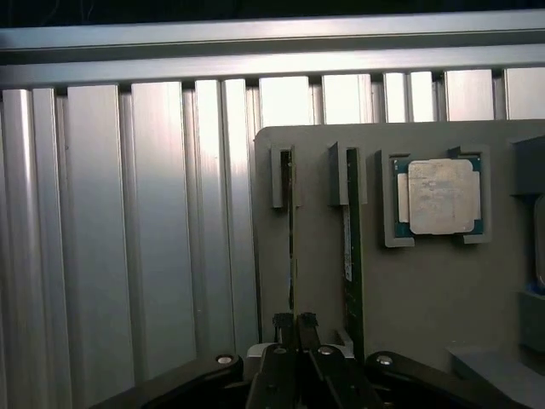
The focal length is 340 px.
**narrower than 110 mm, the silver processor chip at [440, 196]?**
yes

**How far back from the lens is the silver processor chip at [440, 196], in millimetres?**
193 mm

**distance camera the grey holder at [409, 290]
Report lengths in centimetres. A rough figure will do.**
21 cm

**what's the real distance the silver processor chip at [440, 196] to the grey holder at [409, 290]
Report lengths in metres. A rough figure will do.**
0.06 m

